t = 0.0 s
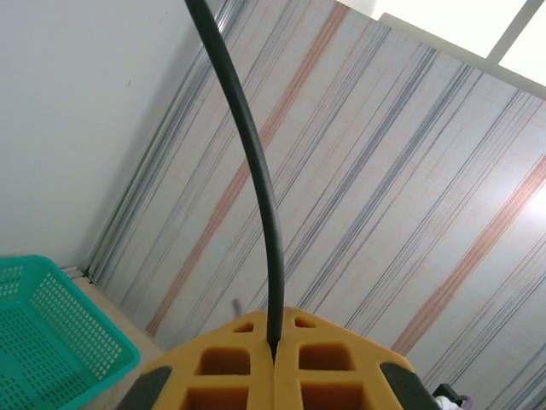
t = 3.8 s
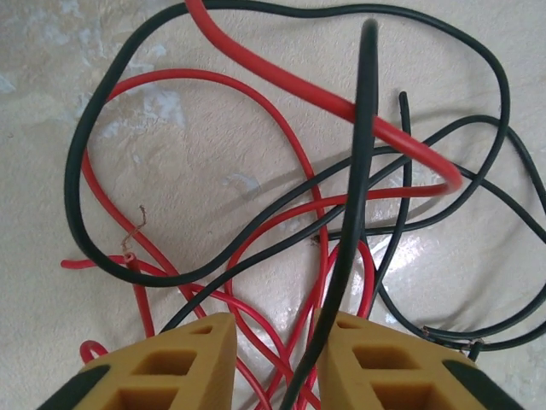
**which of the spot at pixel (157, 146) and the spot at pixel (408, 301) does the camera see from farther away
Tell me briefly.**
The spot at pixel (408, 301), I'd say.

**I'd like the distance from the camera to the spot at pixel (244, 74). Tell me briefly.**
The spot at pixel (244, 74) sits about 12.6cm away.

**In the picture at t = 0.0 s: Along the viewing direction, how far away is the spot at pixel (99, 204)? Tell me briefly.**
Looks like 94.0cm.

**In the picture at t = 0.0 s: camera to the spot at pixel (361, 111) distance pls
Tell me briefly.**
Its depth is about 74.1cm.

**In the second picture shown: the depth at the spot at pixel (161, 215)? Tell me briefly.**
12.7cm, roughly.

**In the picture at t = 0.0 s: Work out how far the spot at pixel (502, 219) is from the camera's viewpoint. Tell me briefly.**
About 66.3cm.

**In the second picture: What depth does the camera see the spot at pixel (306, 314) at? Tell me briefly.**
It's 13.9cm away.

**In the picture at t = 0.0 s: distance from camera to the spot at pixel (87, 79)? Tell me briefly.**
Close to 69.4cm.

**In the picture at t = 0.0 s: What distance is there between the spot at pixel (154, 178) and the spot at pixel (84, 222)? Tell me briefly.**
roughly 24.2cm

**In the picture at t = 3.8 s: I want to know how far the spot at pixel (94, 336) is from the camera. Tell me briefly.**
About 12.7cm.

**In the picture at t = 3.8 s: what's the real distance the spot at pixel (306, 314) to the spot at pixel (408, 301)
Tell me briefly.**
approx 4.8cm

